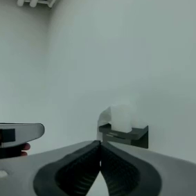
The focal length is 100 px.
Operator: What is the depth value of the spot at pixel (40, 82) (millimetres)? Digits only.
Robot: 1170
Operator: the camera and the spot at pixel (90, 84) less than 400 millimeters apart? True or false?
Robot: false
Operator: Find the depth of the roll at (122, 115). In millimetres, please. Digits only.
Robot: 411
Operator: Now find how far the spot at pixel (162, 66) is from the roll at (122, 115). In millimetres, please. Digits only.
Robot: 241
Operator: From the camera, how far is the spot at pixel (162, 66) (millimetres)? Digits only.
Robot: 332
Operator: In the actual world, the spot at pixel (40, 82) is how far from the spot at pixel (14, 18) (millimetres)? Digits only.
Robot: 955
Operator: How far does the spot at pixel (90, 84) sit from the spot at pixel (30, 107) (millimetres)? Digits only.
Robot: 890
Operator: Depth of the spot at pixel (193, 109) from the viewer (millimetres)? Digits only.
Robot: 266
